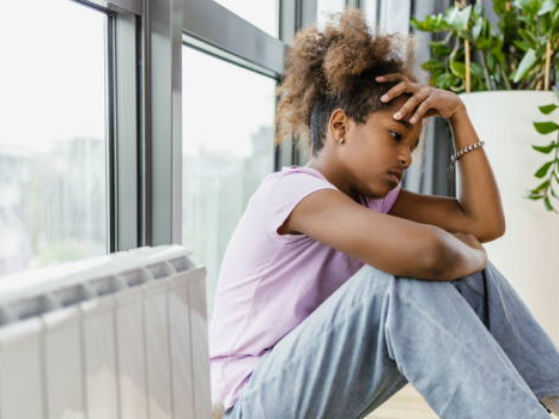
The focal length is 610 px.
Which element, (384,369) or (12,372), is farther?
(384,369)

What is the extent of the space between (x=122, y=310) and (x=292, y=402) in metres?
0.31

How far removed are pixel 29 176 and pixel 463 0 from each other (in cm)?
145

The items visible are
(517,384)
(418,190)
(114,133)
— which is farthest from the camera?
(418,190)

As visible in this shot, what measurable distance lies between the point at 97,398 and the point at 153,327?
0.27 feet

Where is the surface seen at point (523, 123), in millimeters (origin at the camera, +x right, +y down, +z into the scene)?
(649, -227, 1603)

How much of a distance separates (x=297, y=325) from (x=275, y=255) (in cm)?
10

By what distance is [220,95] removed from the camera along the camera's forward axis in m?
1.38

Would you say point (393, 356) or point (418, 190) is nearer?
point (393, 356)

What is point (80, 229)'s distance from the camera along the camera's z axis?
97 cm

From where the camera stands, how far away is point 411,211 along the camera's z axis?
1.10 m

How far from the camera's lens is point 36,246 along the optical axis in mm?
864

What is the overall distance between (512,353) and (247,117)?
37.6 inches

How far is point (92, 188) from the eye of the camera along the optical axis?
0.99m

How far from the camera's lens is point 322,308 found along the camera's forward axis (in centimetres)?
73

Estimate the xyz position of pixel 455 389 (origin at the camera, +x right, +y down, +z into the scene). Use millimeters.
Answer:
(182, 186, 625)

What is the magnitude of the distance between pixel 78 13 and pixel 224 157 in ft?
1.85

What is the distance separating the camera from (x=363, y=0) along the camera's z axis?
1943 mm

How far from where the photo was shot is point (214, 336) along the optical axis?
0.85 meters

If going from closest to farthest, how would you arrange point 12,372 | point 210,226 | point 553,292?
point 12,372 < point 210,226 < point 553,292

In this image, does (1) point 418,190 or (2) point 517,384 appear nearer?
(2) point 517,384

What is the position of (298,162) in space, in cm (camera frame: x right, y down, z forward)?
(6, -14, 182)

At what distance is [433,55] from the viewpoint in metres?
1.95
